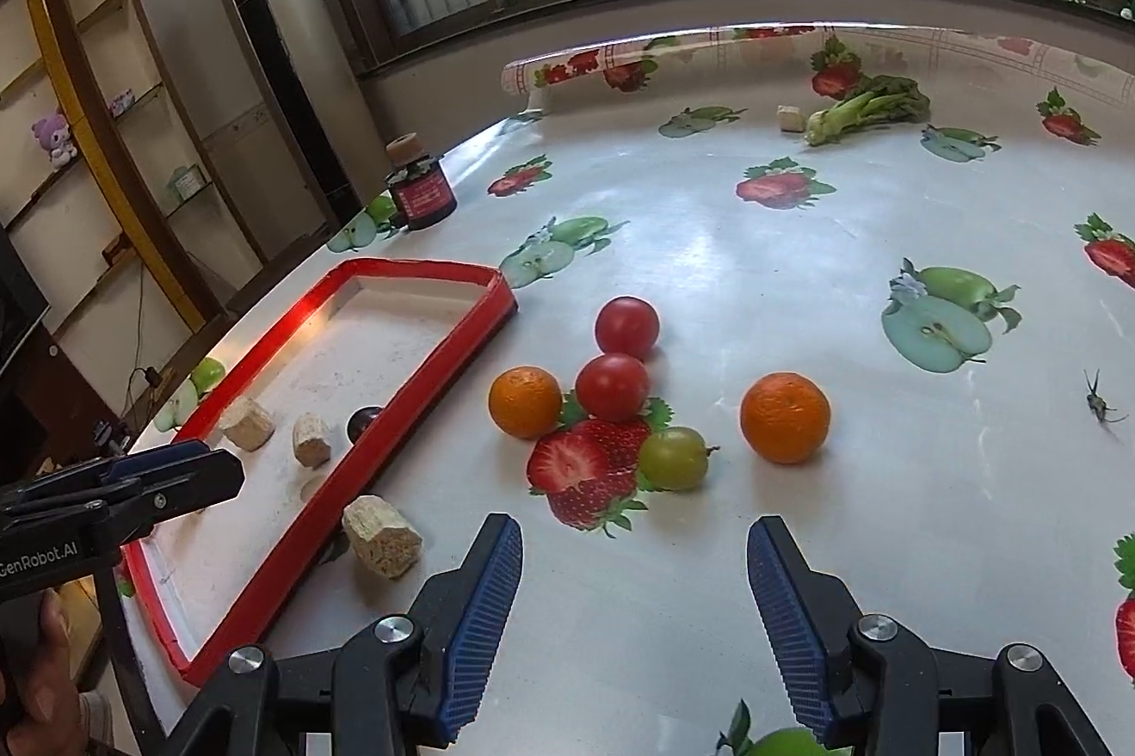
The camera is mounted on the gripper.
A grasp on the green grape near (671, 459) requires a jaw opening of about 2.7 cm.
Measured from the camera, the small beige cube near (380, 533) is 20.2 cm away.
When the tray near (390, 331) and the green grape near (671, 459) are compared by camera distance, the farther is the tray.
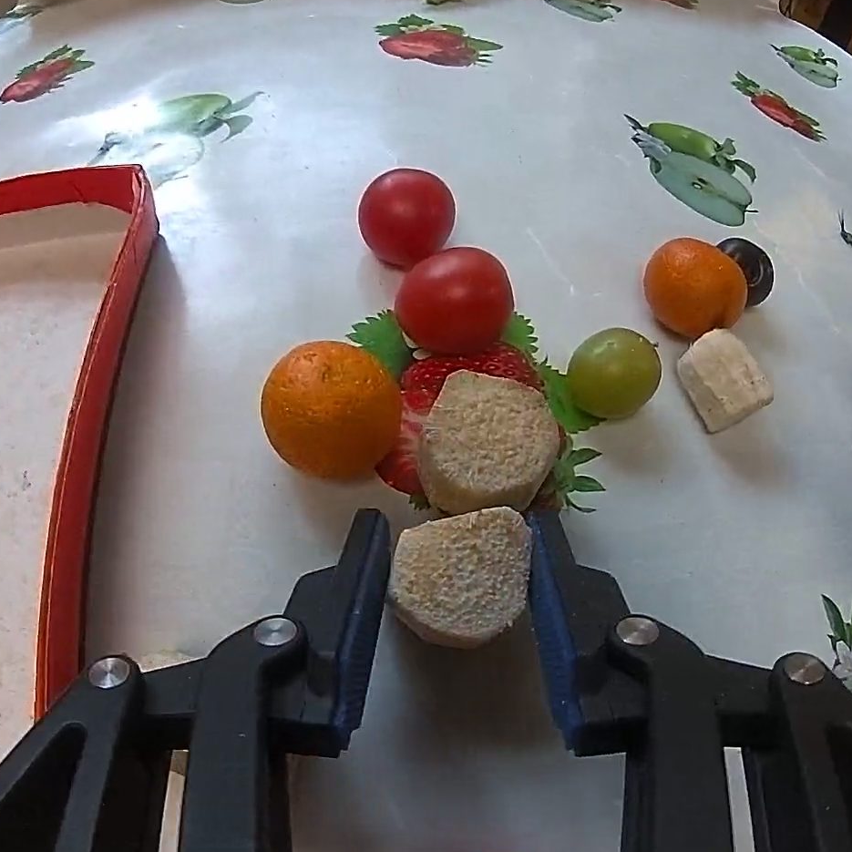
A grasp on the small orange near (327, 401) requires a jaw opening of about 3.4 cm.
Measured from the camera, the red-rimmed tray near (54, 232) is 17.3 cm away.
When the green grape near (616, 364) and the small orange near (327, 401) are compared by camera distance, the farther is the green grape.
